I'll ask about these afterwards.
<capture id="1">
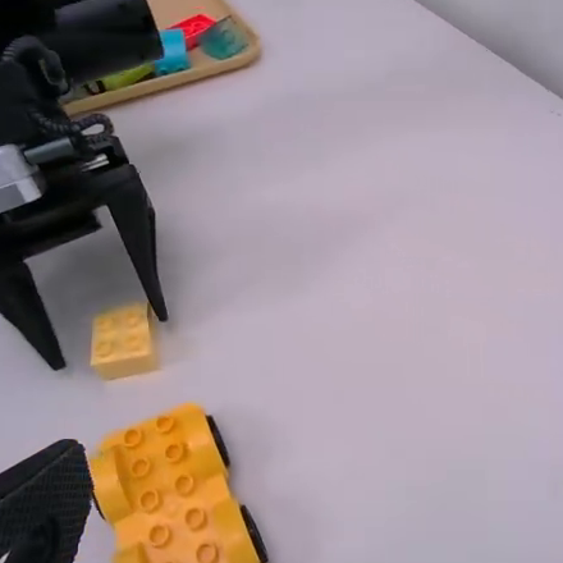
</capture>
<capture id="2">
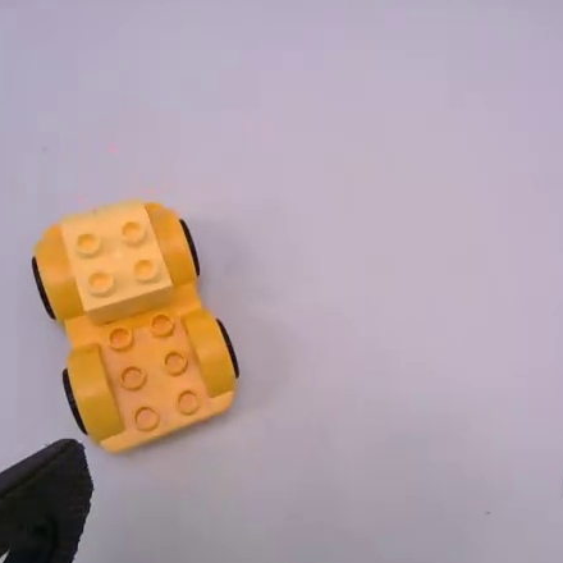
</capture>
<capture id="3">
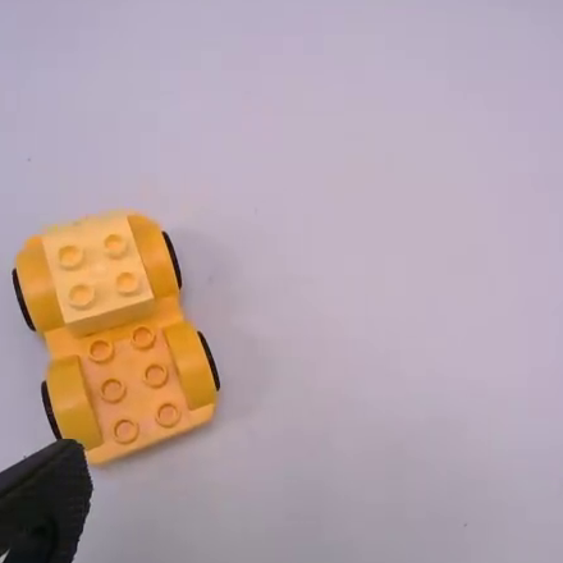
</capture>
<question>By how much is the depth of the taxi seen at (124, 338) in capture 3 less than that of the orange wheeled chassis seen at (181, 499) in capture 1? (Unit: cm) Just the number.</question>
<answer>3.0</answer>
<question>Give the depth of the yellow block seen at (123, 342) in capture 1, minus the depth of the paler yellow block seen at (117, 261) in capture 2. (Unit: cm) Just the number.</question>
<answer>9.1</answer>
